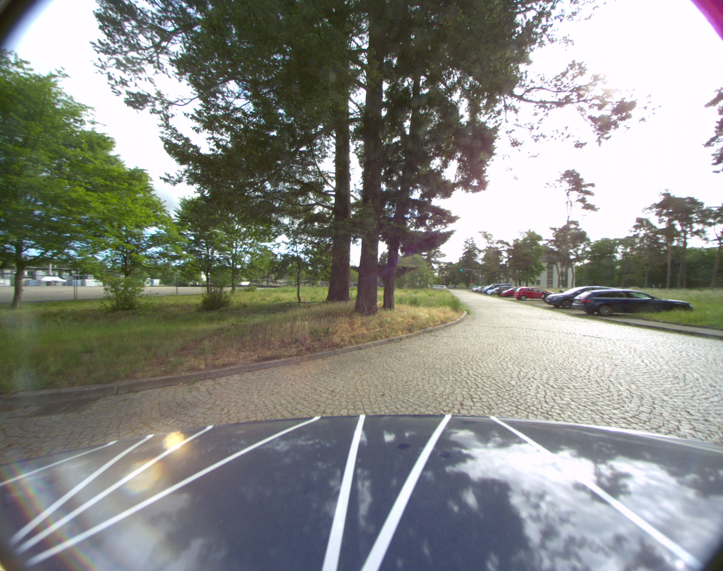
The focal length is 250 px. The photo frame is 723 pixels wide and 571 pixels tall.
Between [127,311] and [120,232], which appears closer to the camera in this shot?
[127,311]

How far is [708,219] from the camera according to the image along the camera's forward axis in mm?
46303

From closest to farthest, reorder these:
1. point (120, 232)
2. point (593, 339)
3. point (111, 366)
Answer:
point (111, 366) < point (593, 339) < point (120, 232)

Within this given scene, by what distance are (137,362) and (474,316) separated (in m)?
14.5

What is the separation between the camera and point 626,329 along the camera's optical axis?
1096 cm

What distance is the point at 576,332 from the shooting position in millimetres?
9428

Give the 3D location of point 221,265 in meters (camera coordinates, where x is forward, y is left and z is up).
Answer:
(26.39, 14.76, 2.34)

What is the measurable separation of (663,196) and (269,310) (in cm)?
7698

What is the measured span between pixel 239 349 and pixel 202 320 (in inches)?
180

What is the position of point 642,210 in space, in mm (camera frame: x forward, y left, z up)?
(51844, -57072, 15916)

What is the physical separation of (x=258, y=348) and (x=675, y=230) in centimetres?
7564

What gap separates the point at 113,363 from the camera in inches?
190

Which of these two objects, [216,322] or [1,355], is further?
[216,322]

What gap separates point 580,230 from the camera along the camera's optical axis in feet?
200

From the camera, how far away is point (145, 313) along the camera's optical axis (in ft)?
37.0

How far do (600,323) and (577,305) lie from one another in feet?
9.35

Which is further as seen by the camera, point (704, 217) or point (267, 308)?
point (704, 217)

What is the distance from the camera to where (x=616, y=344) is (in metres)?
7.47

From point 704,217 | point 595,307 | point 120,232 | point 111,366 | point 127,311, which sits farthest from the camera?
point 704,217

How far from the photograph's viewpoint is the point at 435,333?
356 inches

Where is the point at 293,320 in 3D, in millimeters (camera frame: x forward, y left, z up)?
(8773, 2384, -1100)

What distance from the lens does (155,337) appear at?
6.37 meters

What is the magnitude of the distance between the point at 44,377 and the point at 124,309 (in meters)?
8.40
